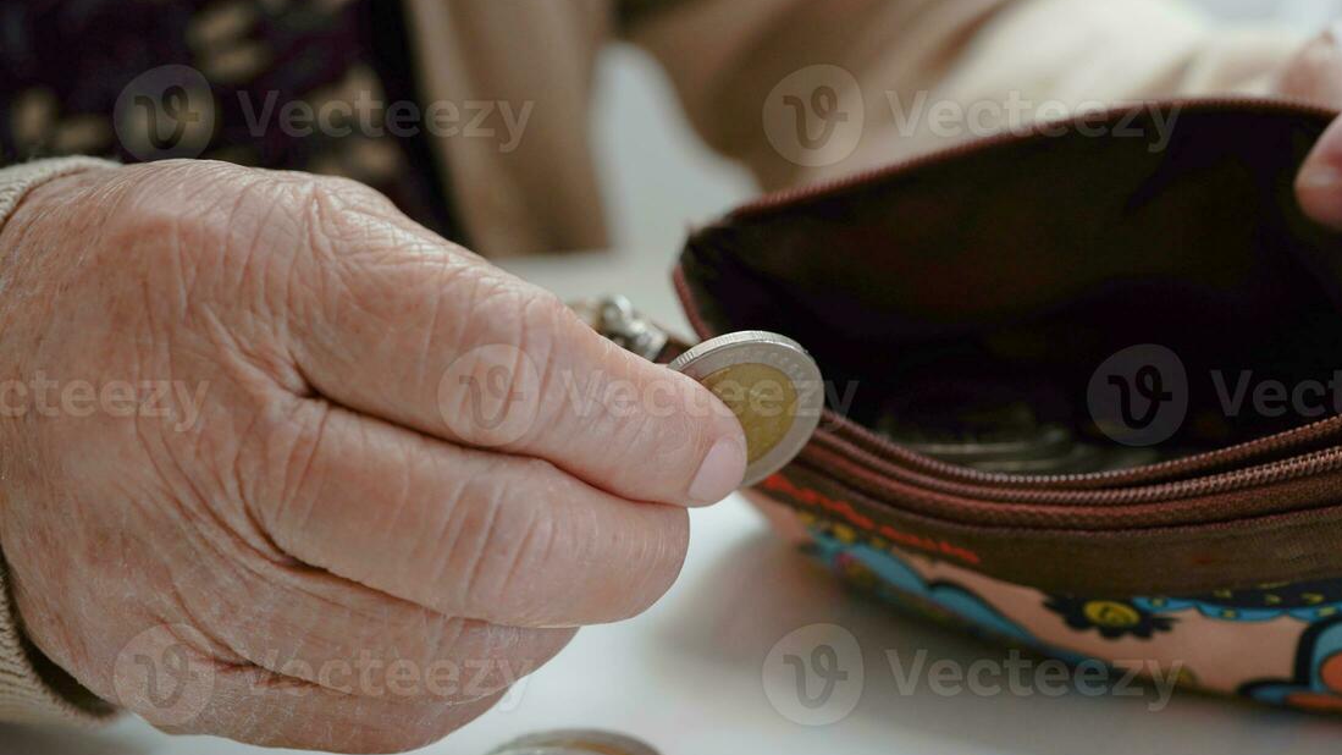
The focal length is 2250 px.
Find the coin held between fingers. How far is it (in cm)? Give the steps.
Location: (758, 397)
Opposite edges: (738, 331), (778, 469)
Size in the image = √((778 − 738)² + (469 − 331)²) = 144 px
Actual size ≈ 1.9 cm
Distance from the camera = focal length × actual size / size in the image = 2250 × 1.9 / 144 = 29.7 cm
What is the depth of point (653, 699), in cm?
33.7
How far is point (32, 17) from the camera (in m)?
0.42
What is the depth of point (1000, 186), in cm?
36.2
